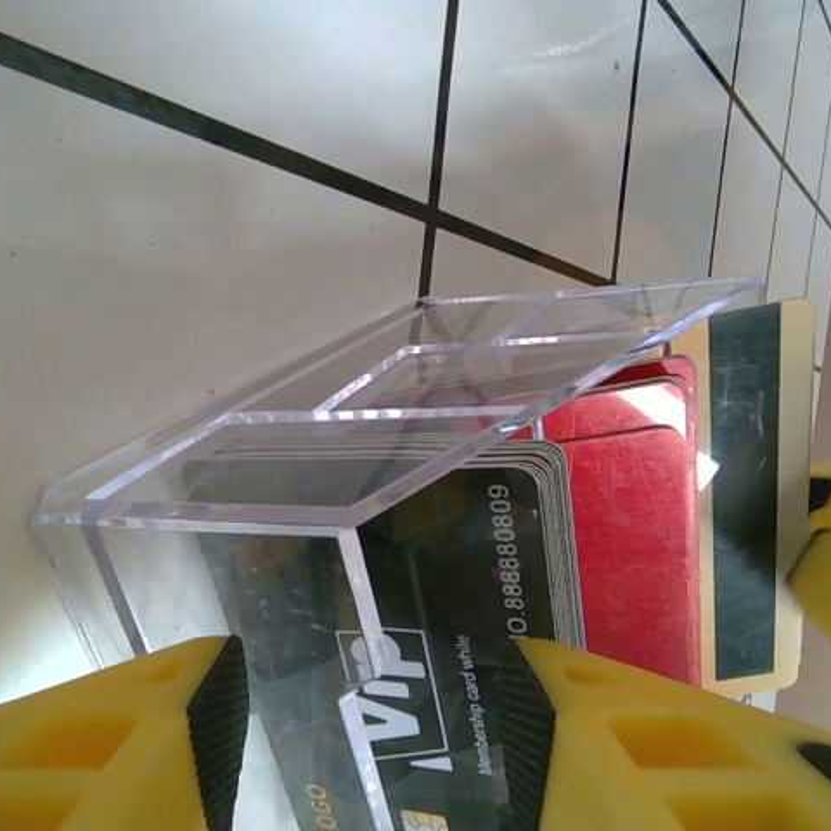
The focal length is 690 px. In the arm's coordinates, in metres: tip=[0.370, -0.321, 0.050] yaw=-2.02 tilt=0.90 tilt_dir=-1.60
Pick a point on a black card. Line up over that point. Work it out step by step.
Black card: pixel (454, 606)
Going straight down, the gripper lands at: (201, 595)
Error right in the picture ~ 0.019 m
Error up in the picture ~ 0.002 m
Picture right, in the arm's axes = (cos(yaw), sin(yaw)) = (cos(-2.02), sin(-2.02)) = (-0.434, -0.901)
Picture up, in the arm's axes = (-sin(yaw), cos(yaw)) = (0.901, -0.434)
Move = error right * picture right + error up * picture up = 0.019 * (-0.434, -0.901) + 0.002 * (0.901, -0.434) = (-0.006, -0.018) m
New position = tip + move = (0.370, -0.321) + (-0.006, -0.018) = (0.364, -0.339) m
Length of the move = sqrt((-0.006)**2 + (-0.018)**2) = 0.019 m
Already lined up (within 0.02 m)? 0.019 < 0.02, so yes
